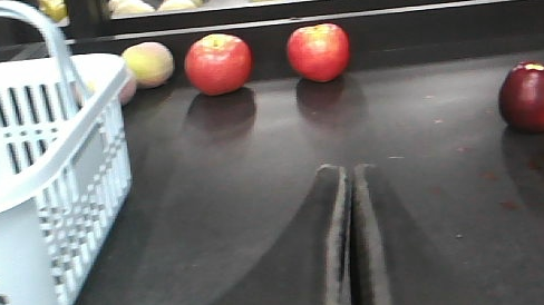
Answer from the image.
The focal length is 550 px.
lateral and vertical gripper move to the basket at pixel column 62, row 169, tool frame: 224 mm left, then 161 mm down
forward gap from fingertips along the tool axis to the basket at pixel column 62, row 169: 285 mm
